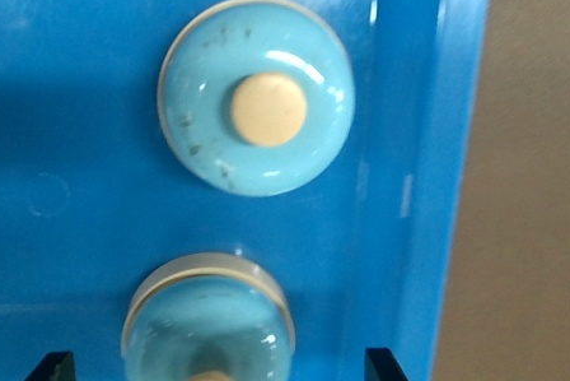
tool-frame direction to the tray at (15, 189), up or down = up
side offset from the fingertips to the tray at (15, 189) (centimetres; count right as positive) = -7.3
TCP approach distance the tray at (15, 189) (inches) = 0.7
